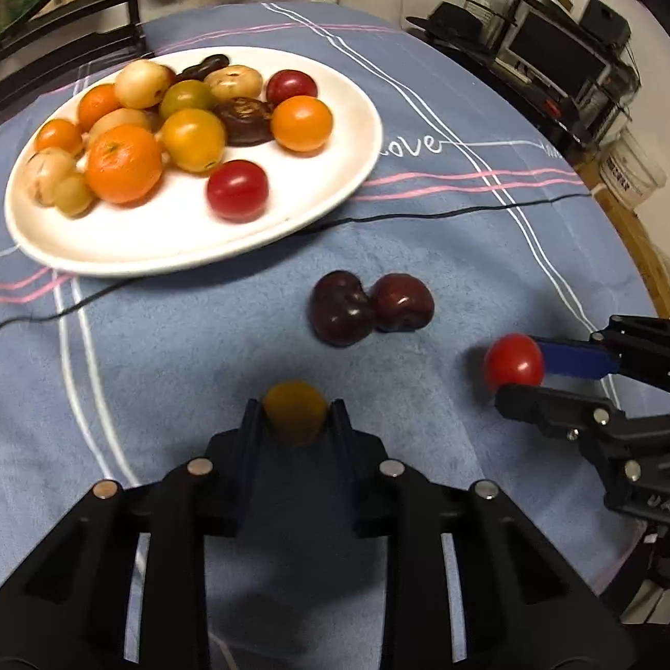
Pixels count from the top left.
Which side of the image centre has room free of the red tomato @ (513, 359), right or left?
Left.

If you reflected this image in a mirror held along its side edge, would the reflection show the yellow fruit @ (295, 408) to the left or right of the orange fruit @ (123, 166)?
Left.

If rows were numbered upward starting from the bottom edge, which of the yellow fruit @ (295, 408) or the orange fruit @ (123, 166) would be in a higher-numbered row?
The orange fruit.

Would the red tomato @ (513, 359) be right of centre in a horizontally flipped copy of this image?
No.

